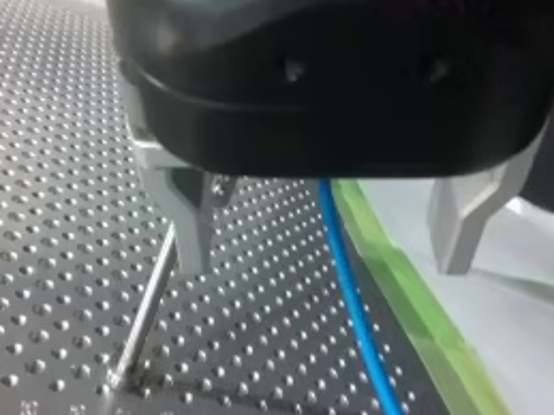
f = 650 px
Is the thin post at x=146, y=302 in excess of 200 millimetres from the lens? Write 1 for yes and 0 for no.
1

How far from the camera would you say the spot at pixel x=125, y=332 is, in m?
Depth: 0.335 metres.

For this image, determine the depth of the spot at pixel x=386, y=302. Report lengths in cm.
Depth: 46.3 centimetres.

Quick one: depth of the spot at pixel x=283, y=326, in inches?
The spot at pixel x=283, y=326 sits about 15.5 inches away.

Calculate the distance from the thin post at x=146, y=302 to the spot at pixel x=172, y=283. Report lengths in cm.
9.9 centimetres

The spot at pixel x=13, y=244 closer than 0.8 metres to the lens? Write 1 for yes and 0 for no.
1

